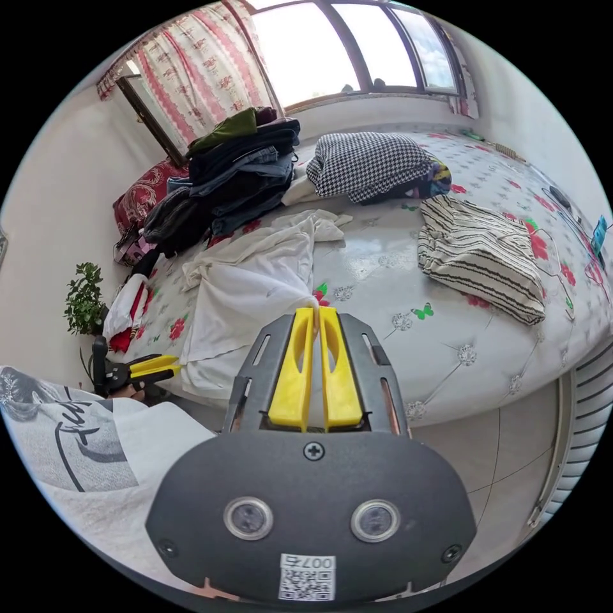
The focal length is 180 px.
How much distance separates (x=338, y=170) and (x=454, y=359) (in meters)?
0.50

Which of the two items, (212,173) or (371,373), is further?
(212,173)

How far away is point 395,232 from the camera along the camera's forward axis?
0.39 meters

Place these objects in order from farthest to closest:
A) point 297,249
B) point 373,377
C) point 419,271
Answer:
point 297,249
point 419,271
point 373,377

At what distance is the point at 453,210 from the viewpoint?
32.1 centimetres

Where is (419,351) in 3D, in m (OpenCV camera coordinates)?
(0.178, 0.062, 0.246)

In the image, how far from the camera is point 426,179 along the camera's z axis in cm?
35.9

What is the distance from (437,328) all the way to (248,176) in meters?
0.67

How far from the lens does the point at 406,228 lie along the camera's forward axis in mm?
379

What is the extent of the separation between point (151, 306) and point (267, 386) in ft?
3.07

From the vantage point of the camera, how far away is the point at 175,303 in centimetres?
57.4

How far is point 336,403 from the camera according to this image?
0.06 m

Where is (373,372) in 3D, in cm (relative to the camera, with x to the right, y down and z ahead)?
(2.9, 2.6, 7.2)

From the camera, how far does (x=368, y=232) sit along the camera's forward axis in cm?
41.2

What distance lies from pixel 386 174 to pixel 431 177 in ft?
0.50

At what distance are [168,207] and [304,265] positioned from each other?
783 mm

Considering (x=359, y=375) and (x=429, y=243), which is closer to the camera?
(x=359, y=375)

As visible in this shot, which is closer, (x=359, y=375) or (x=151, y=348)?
(x=359, y=375)

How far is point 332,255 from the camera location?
40.9 centimetres

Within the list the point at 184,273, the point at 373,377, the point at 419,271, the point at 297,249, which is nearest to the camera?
the point at 373,377

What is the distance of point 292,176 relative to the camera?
586 mm

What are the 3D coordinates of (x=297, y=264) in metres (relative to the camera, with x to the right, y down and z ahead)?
(-0.022, -0.110, 0.405)

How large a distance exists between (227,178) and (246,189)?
0.265ft
